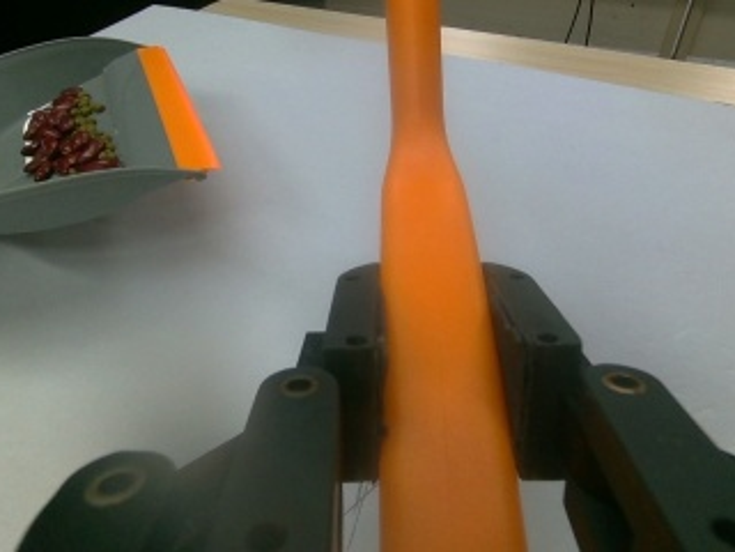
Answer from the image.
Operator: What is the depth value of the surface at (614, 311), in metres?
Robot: Close to 0.203 m.
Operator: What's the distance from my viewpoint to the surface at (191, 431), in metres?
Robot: Close to 0.186 m.
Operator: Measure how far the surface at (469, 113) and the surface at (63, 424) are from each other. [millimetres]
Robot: They're about 278 mm apart.
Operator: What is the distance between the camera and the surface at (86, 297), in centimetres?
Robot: Depth: 24.1 cm.
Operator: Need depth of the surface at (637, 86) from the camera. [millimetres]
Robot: Roughly 363 mm from the viewpoint.
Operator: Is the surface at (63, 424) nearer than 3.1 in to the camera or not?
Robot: nope
